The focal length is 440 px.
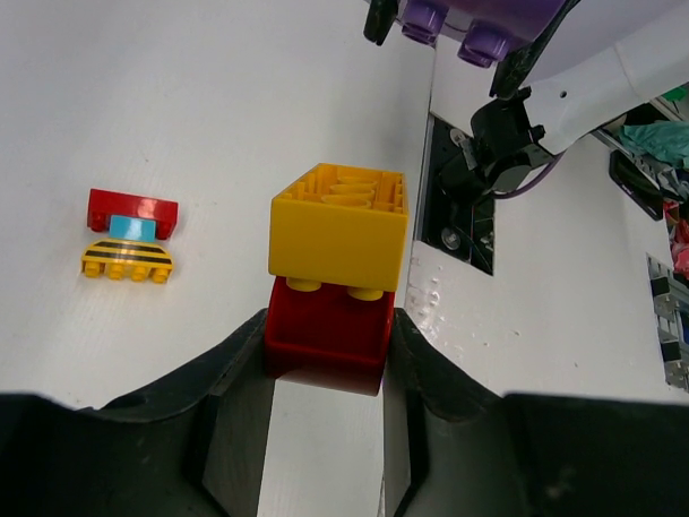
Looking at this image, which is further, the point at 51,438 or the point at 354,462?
the point at 354,462

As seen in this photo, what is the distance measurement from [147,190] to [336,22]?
1.176 feet

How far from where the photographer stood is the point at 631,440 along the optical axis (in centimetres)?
3.2

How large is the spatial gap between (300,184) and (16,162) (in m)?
0.325

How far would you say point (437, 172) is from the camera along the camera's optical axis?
1.859ft

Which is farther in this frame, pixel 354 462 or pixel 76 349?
pixel 354 462

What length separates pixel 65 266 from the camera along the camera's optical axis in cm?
32.6

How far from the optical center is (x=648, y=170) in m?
0.930

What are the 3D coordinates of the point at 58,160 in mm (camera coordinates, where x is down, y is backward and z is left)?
(-79, -350, 229)

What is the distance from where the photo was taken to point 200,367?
0.093 m

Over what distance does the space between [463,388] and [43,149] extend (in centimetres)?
38.8

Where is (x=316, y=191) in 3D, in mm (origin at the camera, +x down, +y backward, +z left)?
(-19, -130, 8)

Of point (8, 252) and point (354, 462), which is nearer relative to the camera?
point (8, 252)

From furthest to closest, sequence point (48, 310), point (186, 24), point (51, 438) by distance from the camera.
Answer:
point (186, 24), point (48, 310), point (51, 438)

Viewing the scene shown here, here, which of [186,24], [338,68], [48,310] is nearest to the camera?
[48,310]

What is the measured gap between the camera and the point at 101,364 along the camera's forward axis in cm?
31.6

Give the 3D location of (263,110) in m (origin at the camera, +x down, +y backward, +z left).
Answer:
(-0.157, -0.470, 0.086)

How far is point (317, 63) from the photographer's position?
1.756ft

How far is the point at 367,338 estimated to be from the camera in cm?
11.4

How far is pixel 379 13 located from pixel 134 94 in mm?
362

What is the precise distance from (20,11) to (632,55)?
0.525 m

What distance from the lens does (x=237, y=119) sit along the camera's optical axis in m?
0.449

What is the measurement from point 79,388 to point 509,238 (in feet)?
1.727
